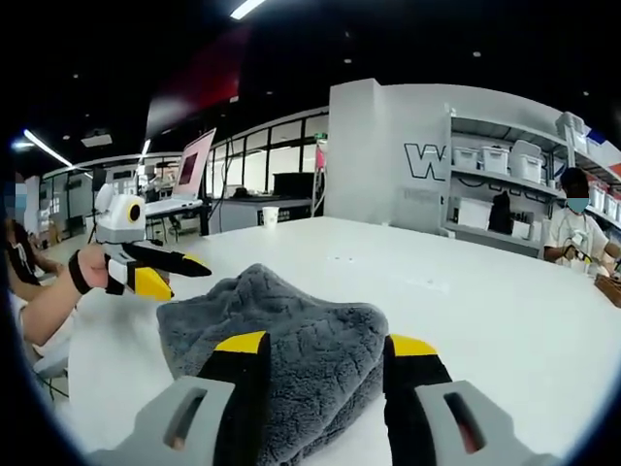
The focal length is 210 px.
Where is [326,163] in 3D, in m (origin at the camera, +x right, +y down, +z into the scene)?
(0.073, -1.108, 2.761)

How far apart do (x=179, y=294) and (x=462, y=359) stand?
0.441 m

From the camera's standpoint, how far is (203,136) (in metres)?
0.589

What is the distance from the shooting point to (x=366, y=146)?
239.9cm

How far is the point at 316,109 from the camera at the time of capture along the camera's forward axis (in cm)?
333.2

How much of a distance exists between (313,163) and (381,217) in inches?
71.70

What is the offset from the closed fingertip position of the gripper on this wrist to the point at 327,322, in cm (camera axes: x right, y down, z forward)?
(-0.6, 1.6, 4.2)

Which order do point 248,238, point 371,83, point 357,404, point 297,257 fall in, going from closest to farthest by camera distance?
1. point 357,404
2. point 297,257
3. point 248,238
4. point 371,83

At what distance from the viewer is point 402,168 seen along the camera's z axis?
229.6 centimetres

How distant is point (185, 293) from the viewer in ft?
0.980

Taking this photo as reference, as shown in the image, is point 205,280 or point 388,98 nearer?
point 205,280

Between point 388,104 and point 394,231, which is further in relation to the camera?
point 388,104

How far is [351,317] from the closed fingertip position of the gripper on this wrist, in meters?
0.047

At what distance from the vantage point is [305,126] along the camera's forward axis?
3561mm

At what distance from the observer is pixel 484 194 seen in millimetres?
1744

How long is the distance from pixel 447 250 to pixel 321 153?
251.4 cm

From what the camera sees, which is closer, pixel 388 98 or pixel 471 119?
pixel 471 119

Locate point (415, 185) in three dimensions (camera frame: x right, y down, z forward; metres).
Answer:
(1.142, -0.676, 2.232)

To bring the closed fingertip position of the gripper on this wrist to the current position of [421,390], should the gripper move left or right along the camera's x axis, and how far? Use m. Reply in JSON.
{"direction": "right", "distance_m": 0.024}

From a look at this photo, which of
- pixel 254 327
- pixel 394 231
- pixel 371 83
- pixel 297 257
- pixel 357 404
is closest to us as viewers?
pixel 357 404

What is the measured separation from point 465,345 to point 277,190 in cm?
371.2

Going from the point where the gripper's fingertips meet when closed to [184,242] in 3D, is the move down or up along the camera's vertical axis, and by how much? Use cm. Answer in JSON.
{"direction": "up", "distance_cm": 5.4}

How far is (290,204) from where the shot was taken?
2.629 m

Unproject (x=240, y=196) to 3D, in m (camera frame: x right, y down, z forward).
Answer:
(-1.175, -0.654, 2.754)

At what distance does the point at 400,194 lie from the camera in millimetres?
2327

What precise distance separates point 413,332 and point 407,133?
8.628ft

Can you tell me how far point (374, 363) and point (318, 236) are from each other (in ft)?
2.117
